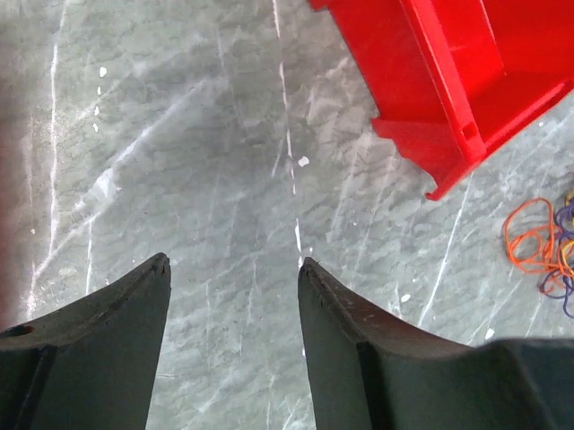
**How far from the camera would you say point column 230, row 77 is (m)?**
roughly 0.222 metres

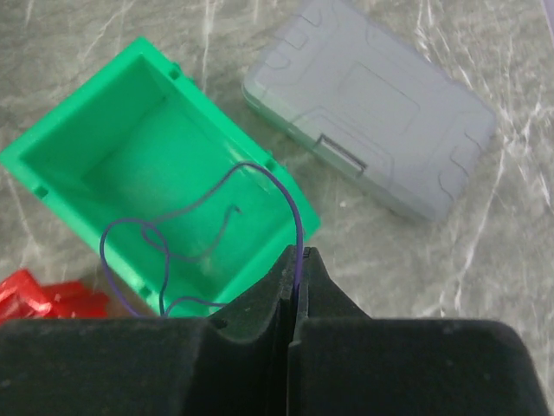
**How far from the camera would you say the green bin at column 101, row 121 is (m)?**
roughly 0.283 metres

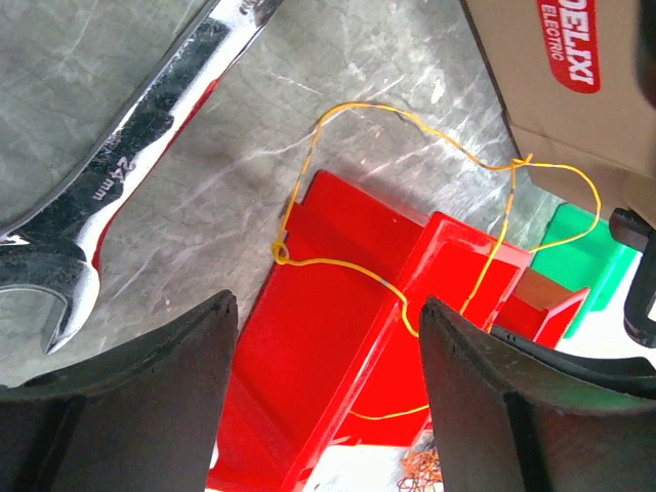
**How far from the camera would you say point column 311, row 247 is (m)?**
roughly 0.208 metres

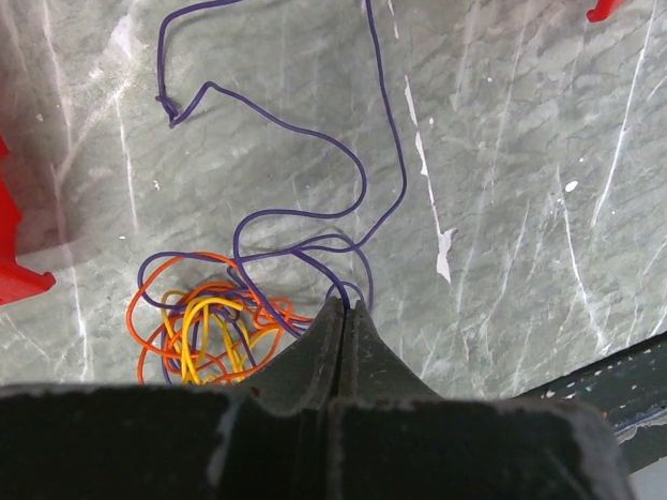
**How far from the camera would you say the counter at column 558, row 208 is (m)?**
roughly 0.260 metres

